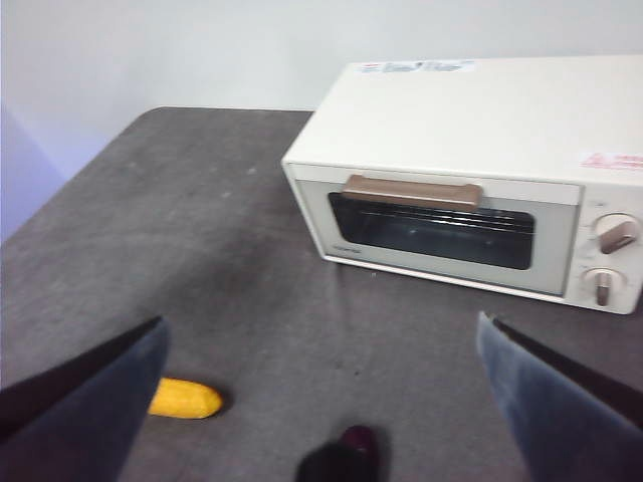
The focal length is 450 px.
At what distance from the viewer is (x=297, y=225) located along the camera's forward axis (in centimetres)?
70.5

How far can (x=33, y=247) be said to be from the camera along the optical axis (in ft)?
2.702

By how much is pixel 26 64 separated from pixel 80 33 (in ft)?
0.878

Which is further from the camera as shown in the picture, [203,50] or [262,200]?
[203,50]

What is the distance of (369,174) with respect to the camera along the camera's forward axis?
0.454 m

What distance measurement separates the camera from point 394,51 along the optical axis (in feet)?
2.480

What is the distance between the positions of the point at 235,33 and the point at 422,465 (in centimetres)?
77.9

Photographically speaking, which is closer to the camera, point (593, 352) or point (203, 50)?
point (593, 352)

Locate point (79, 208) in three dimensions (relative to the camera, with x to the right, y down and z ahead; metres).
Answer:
(-0.478, -0.060, 0.872)

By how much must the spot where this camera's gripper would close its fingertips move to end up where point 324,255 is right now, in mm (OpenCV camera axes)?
(-7, -4, 471)

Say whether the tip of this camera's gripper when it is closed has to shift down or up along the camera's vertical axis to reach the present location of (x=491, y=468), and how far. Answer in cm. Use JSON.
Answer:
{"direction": "down", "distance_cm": 18.7}

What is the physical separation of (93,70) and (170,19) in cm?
31.5

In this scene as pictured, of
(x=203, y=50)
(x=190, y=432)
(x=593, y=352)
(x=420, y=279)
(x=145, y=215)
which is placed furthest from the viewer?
(x=203, y=50)

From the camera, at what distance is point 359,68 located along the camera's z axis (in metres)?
0.583

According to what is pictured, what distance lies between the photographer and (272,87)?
0.915 metres

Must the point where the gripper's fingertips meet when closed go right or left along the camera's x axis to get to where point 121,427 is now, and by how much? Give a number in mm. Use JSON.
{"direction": "left", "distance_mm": 47}

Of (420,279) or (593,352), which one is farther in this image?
(420,279)

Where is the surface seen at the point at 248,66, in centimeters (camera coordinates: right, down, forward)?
(-16.0, -34.2, 89.8)

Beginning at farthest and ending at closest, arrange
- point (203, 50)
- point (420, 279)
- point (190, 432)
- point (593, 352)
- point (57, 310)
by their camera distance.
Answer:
point (203, 50)
point (57, 310)
point (420, 279)
point (190, 432)
point (593, 352)

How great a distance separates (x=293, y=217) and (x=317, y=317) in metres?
0.198

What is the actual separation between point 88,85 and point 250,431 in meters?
1.006

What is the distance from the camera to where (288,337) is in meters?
0.570

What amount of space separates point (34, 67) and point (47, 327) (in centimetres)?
81.0

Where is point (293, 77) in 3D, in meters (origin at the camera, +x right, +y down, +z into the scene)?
(-0.069, -0.313, 0.877)

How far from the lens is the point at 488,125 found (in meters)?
0.443

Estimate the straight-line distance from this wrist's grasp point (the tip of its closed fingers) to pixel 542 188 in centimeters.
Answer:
31.9

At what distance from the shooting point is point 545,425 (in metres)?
0.102
